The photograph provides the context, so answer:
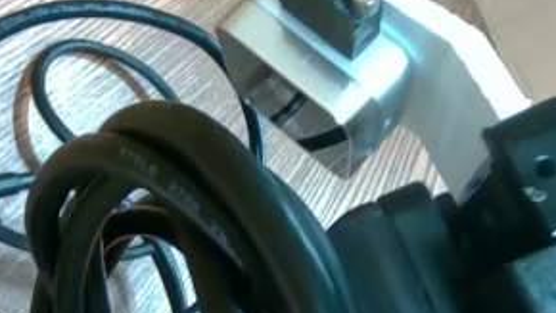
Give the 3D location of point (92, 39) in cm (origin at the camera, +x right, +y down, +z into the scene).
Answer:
(-8.6, -5.4, 30.3)

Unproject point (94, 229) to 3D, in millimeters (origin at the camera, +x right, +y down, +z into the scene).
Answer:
(-32, 13, 113)

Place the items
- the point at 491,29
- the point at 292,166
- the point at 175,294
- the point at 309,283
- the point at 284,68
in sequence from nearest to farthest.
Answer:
the point at 309,283 → the point at 284,68 → the point at 175,294 → the point at 292,166 → the point at 491,29

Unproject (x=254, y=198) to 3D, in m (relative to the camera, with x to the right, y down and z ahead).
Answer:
(-0.003, 0.005, 0.074)

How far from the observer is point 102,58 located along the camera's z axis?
30.4 cm

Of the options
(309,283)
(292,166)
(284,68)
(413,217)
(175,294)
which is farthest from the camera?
(292,166)

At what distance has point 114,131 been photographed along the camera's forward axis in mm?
91

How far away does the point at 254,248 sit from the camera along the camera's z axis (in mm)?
73

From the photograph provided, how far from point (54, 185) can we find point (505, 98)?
0.284 feet

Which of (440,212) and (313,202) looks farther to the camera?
(313,202)

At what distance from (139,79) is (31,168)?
8.0cm

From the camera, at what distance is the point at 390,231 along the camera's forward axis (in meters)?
0.105

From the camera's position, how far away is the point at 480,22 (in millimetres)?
830

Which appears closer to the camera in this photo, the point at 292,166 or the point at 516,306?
the point at 516,306

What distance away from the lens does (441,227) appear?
106mm

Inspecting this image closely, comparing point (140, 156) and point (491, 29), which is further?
point (491, 29)

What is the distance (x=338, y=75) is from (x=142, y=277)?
0.595 feet

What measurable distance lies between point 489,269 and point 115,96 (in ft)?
0.773

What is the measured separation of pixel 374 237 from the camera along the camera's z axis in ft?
0.343

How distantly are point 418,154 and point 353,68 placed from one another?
43.8 cm

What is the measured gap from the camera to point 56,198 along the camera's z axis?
111 millimetres

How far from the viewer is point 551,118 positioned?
0.088 m

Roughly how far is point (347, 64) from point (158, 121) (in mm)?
60
